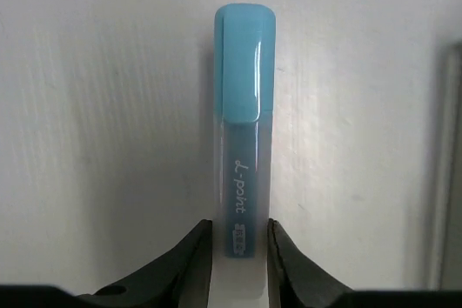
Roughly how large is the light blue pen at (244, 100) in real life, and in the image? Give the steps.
True span: about 10.0 cm
Opposite edges: (244, 4), (244, 257)
Span in the image = 257 - 4 = 253 px
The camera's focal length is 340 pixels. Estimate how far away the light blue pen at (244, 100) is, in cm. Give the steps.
Depth = focal length * true span / span in the image = 340 * 10.0 / 253 = 13.4 cm
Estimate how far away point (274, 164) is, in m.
0.18
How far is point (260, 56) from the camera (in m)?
0.12
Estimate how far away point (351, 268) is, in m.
0.20
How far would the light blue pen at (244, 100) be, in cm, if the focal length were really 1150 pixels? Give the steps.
Depth = focal length * true span / span in the image = 1150 * 10.0 / 253 = 45.5 cm
